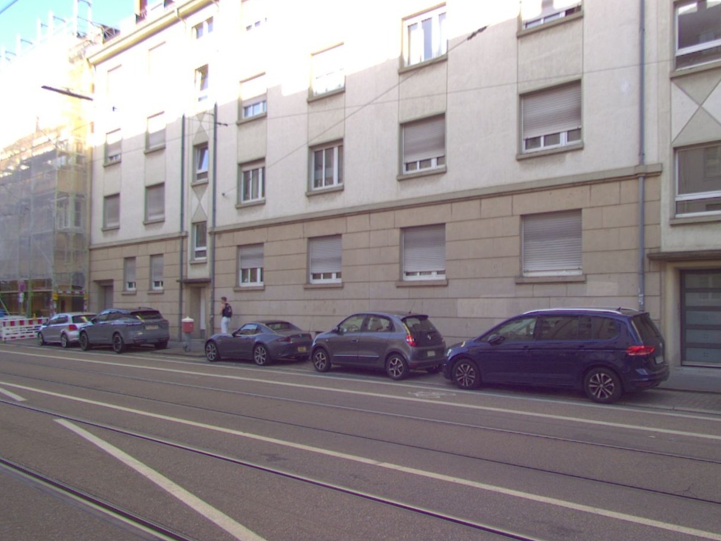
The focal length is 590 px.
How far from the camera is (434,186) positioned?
1744cm

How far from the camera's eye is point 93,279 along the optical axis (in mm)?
31889

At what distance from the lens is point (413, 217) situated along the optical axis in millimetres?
17861

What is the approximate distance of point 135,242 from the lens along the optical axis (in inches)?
1137

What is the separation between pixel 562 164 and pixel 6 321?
98.5 ft

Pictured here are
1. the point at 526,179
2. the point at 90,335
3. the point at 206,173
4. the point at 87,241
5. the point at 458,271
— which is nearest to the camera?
the point at 526,179

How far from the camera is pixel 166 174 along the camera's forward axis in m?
27.6

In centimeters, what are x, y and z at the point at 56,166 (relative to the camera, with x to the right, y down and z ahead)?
(-1550, -512, 3119)

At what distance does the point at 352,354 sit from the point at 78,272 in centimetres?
2408

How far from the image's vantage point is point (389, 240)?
60.6 ft

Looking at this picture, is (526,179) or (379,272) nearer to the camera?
(526,179)

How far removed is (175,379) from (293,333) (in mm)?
4517

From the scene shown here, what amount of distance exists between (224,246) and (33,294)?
15052mm

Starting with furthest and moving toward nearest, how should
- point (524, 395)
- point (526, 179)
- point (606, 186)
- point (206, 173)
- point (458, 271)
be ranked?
point (206, 173)
point (458, 271)
point (526, 179)
point (606, 186)
point (524, 395)

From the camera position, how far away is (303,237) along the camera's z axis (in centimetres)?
2120

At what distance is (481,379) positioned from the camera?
11622 millimetres

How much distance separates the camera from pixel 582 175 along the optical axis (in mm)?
14293

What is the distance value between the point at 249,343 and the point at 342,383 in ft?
16.2

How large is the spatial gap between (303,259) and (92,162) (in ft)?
57.9

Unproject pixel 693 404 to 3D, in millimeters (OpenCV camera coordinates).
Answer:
(5737, 2238, 9658)

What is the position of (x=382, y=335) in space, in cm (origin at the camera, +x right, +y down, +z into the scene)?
(53, 149, 1363)

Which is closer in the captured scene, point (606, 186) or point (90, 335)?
point (606, 186)

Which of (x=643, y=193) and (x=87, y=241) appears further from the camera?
(x=87, y=241)
